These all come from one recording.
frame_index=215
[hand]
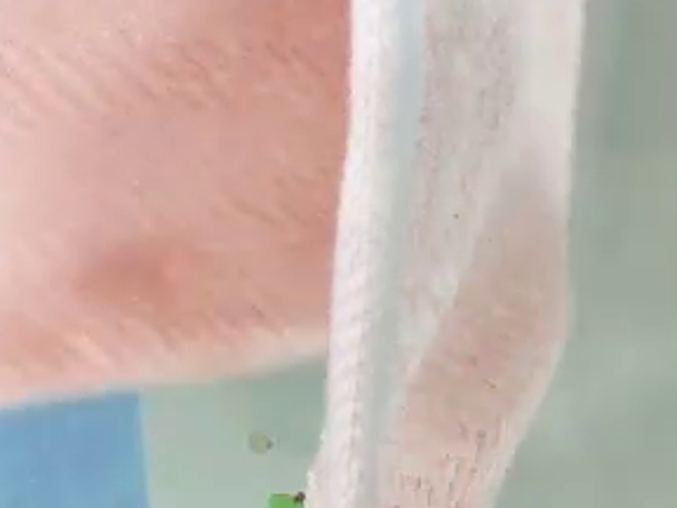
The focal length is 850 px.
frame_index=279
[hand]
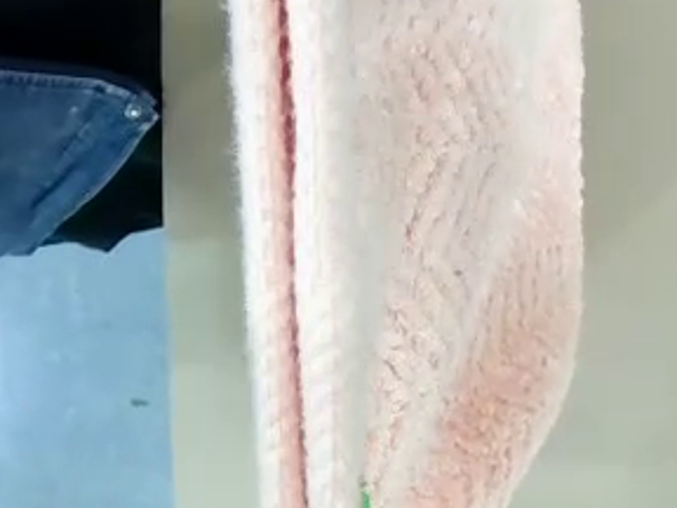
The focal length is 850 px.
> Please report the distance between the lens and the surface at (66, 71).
44.1 centimeters
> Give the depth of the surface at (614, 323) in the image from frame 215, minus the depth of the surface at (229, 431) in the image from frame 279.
-11.6 centimeters
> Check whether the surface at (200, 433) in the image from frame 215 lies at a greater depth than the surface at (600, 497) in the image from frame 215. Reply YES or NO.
YES
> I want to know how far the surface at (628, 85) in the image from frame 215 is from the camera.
43.7 centimeters
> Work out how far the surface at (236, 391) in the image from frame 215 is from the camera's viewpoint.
58.2 centimeters
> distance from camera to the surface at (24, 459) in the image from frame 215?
201.2 centimeters
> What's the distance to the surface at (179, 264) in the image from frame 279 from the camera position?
58.1 centimeters
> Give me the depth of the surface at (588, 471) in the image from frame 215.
50.0 centimeters
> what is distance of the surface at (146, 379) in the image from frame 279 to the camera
174.3 centimeters
